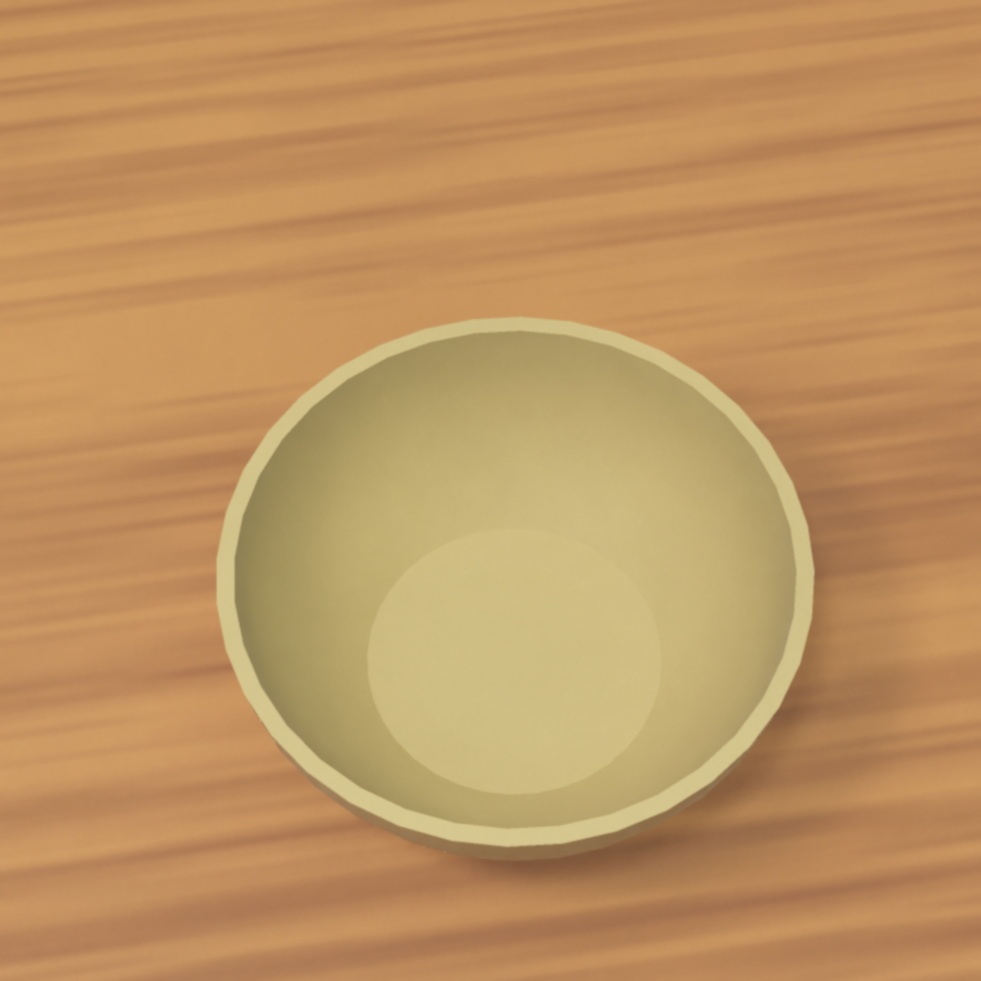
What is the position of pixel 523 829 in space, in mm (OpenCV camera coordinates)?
(5, 55, 362)

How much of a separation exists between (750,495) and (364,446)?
0.237 feet

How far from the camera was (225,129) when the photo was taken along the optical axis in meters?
0.486

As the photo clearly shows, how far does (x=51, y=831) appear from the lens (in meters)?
0.406

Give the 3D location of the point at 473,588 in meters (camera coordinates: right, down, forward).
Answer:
(-0.003, 0.018, 0.425)

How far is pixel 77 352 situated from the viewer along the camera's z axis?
458 mm

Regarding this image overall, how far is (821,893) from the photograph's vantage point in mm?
399

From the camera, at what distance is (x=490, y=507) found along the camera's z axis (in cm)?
43.1

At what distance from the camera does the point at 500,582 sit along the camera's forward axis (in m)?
0.426

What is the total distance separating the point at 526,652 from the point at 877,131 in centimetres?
14.8

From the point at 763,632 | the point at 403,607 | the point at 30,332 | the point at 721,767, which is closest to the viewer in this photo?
the point at 721,767

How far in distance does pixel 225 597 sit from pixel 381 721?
4.5 centimetres

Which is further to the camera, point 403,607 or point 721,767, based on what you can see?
point 403,607

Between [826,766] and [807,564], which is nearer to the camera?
[807,564]

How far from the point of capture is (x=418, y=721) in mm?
412

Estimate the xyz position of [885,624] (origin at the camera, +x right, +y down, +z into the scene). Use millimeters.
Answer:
(75, 25, 425)

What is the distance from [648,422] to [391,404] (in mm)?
48

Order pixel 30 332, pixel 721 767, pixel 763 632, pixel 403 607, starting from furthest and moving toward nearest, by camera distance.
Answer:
pixel 30 332
pixel 403 607
pixel 763 632
pixel 721 767

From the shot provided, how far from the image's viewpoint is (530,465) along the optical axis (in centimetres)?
42.9

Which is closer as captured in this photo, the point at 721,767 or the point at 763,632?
the point at 721,767

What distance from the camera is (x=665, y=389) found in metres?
0.409

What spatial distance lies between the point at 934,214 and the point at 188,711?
7.40 inches

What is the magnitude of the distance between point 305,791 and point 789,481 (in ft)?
0.341
